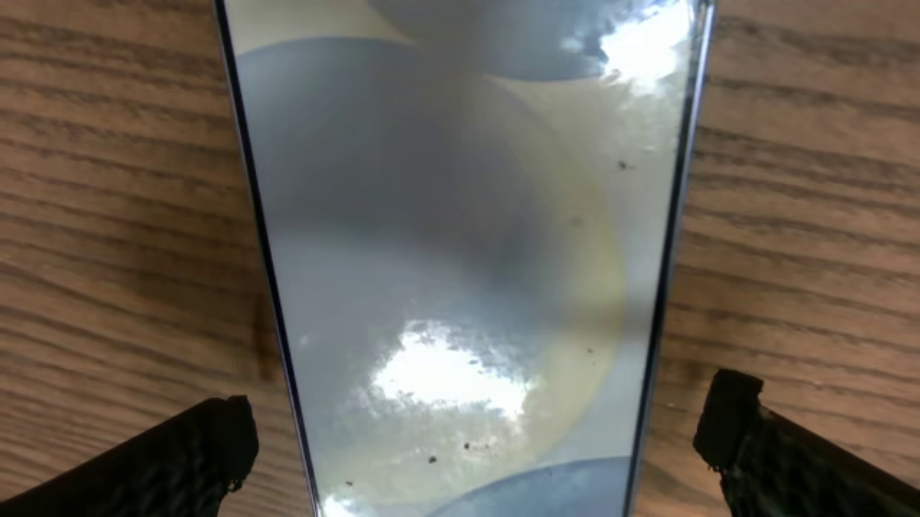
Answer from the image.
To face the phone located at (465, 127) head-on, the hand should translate 0.2 cm to the right and 5.8 cm up.
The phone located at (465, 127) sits 7.9 cm from the camera.
